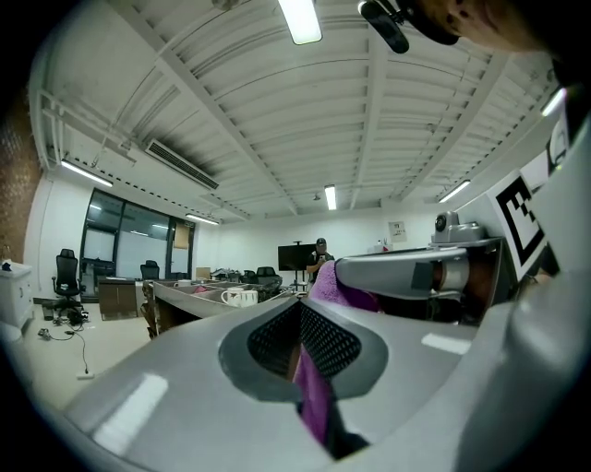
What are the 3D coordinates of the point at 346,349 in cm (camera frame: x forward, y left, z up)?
(5.6, -2.7, -6.6)

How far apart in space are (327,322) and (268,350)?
1.59 inches

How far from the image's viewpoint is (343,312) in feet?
0.252

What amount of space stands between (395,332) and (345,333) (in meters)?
0.026

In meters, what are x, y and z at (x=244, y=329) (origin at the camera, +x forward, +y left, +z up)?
(0.062, 0.027, -0.056)

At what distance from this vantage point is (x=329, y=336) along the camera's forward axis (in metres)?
0.070

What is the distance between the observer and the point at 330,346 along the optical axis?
68 millimetres

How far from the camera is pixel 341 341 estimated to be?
0.202ft

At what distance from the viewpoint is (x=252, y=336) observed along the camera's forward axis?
60 mm

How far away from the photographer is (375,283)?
112 mm

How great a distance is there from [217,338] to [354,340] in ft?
0.220

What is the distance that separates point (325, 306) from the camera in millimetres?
87

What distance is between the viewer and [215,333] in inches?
2.19

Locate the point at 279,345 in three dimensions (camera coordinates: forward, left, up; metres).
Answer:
(0.076, 0.011, -0.081)

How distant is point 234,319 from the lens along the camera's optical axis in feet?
0.229
